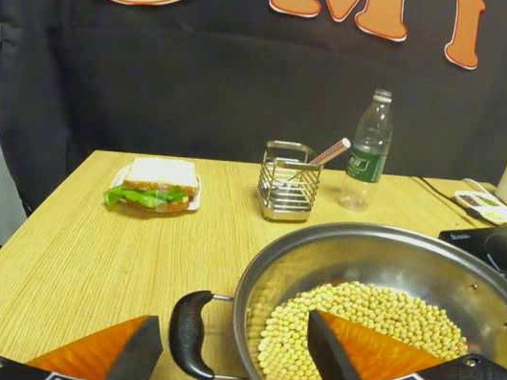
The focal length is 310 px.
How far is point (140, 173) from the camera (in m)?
0.402
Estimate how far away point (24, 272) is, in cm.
23.7
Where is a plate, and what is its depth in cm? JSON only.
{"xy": [192, 207], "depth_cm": 40.9}
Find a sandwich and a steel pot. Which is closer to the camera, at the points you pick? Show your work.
Sandwich: at (159, 188), depth ≈ 38.5 cm
Steel pot: at (388, 257), depth ≈ 27.7 cm
Comparison: 27.7 < 38.5
Answer: steel pot
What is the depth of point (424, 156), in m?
0.771
